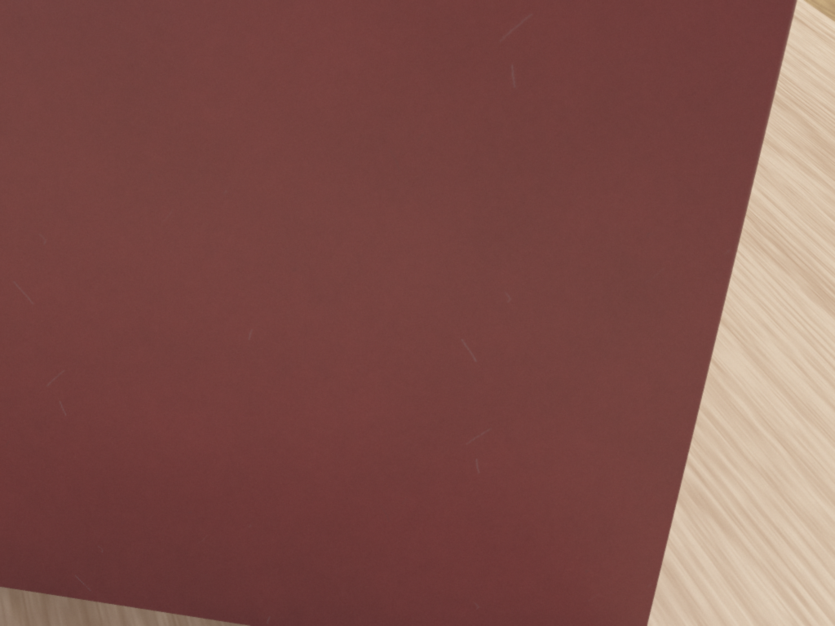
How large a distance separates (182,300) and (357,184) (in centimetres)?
3.6

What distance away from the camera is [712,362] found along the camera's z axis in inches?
11.76

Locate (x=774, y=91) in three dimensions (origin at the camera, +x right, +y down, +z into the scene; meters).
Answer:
(0.043, -0.027, 0.151)

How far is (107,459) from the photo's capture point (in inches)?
8.33

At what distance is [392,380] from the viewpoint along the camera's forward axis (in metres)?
0.190

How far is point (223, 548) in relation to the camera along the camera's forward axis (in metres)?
0.221

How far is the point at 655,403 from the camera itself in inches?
7.26

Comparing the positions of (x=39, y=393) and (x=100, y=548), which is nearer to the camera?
(x=39, y=393)

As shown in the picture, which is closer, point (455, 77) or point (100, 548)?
point (455, 77)

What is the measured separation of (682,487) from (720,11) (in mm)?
142

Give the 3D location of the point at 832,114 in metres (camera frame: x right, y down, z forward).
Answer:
(0.132, -0.063, 0.396)

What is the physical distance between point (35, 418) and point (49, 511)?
0.023 meters

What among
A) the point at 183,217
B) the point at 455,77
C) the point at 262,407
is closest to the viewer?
the point at 455,77

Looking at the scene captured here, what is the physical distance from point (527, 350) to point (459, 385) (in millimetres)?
13

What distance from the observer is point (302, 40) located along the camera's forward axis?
0.157 m

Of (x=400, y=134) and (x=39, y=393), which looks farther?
(x=39, y=393)

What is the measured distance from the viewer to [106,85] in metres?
0.166

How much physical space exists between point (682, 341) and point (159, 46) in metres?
0.082

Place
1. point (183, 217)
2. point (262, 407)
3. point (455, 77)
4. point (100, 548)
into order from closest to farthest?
1. point (455, 77)
2. point (183, 217)
3. point (262, 407)
4. point (100, 548)

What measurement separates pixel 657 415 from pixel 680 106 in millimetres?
52

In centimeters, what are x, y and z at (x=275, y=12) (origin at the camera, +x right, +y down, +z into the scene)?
(-1.8, -3.7, 15.5)

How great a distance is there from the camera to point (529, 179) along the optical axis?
0.164 metres

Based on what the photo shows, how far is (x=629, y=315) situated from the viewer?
175mm
